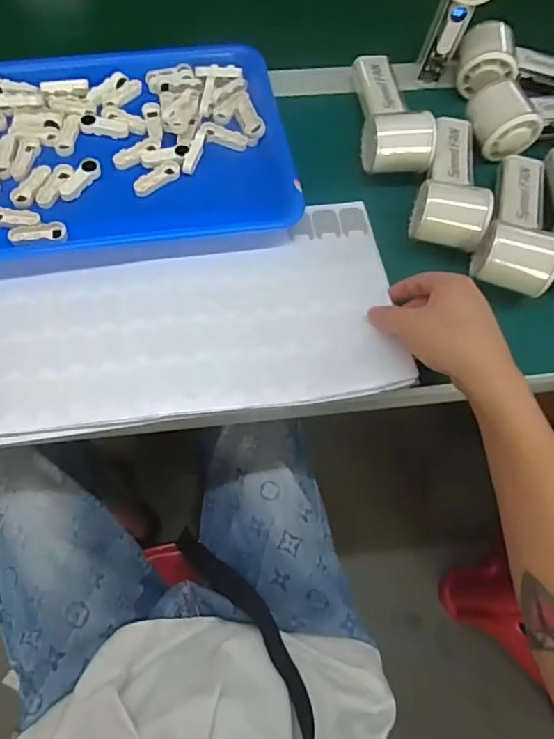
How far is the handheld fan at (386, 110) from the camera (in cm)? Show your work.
Edges: (385, 55), (397, 173)
True size ≈ 12.1 cm
Size in the image = √((397 − 385)² + (173 − 55)²) = 119 px
Focal length ≈ 520 px
Depth = focal length × true size / size in the image = 520 × 12.1 / 119 = 52.9 cm
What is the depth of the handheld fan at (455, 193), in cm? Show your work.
Edges: (464, 120), (430, 244)
True size ≈ 12.3 cm
Size in the image = √((464 − 430)² + (244 − 120)²) = 129 px
Depth = focal length × true size / size in the image = 520 × 12.3 / 129 = 49.6 cm
